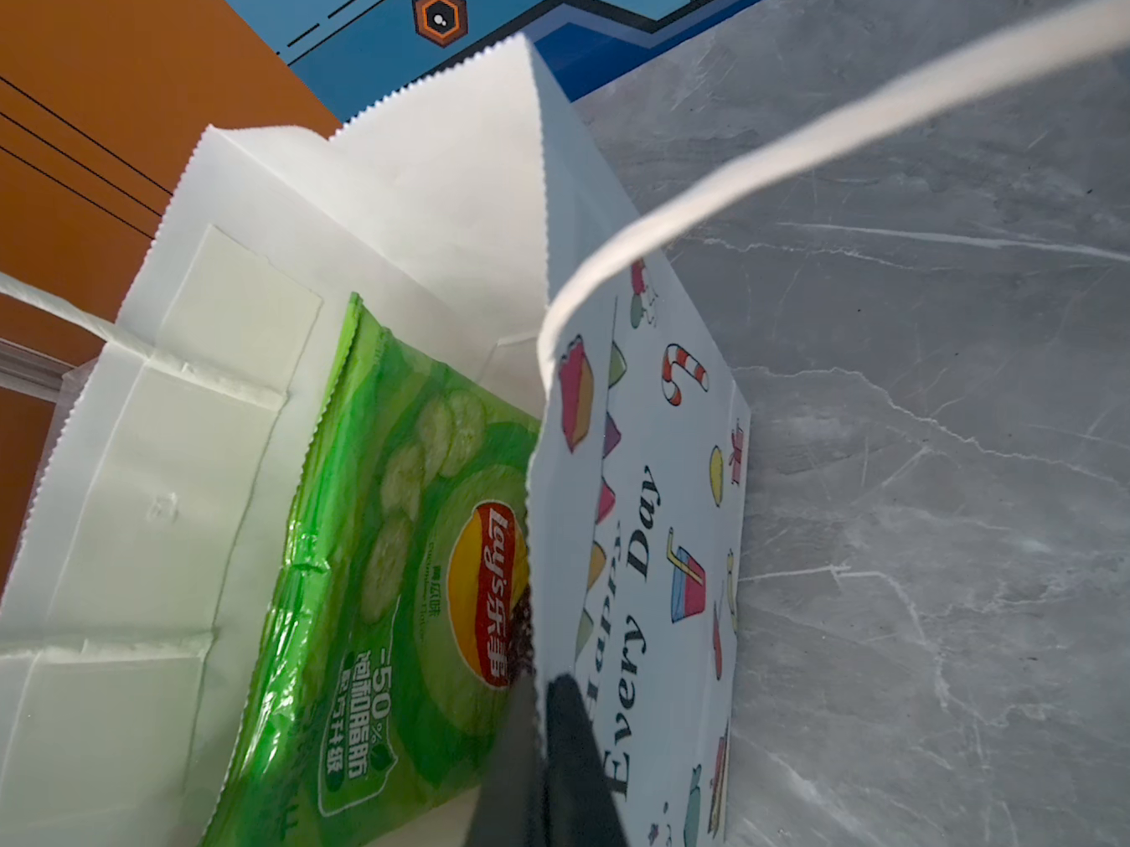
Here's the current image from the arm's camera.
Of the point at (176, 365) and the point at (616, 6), the point at (176, 365) is higher.
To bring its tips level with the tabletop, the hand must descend 0.25 m.
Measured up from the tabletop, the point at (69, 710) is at 0.24 m.
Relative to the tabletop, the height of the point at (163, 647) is 0.22 m.
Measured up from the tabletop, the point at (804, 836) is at 0.00 m.
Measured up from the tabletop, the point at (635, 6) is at 0.03 m.
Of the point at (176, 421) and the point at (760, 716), the point at (176, 421) is higher.
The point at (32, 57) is 0.24 m above the tabletop.
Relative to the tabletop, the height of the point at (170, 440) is 0.24 m.
